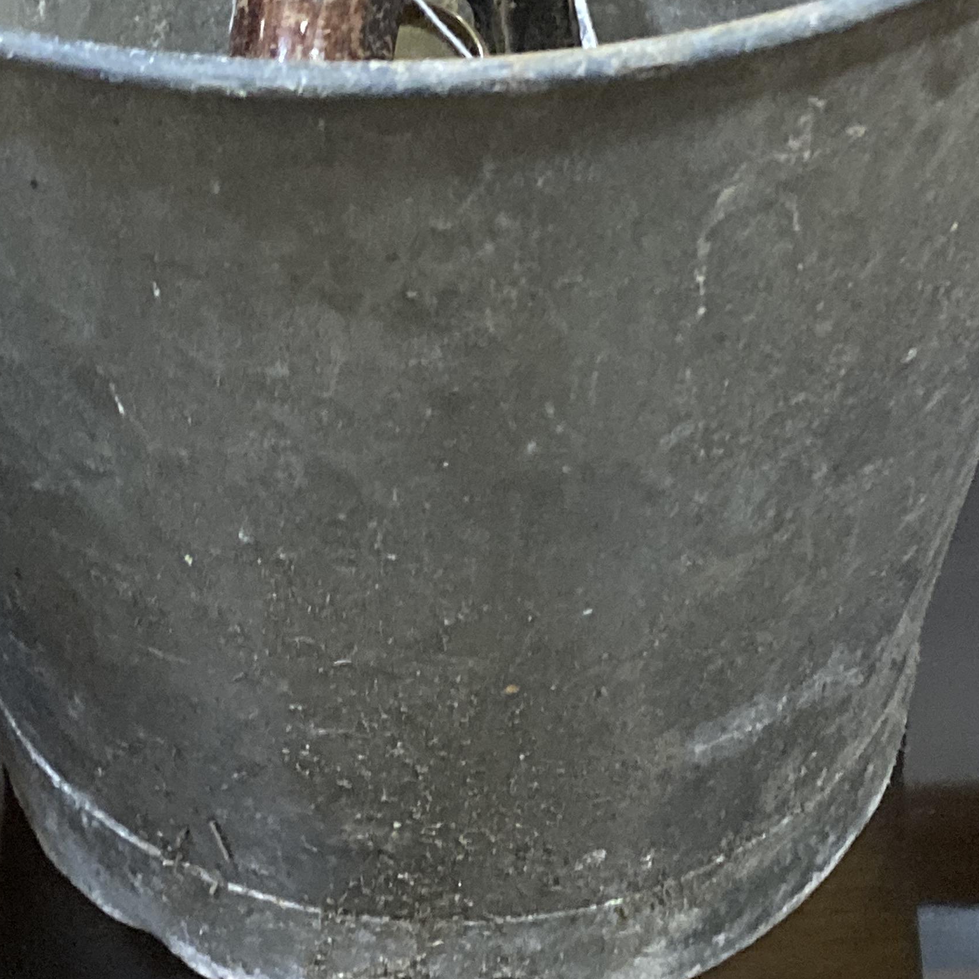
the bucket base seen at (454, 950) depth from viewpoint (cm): 64
